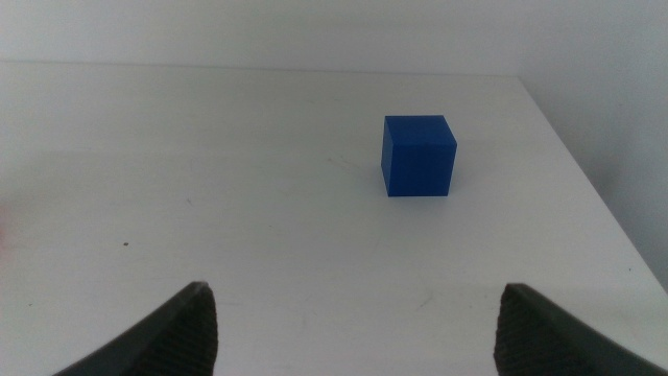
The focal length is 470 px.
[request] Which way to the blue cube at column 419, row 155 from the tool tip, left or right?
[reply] That's right.
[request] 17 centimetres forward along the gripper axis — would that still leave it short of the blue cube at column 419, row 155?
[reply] yes
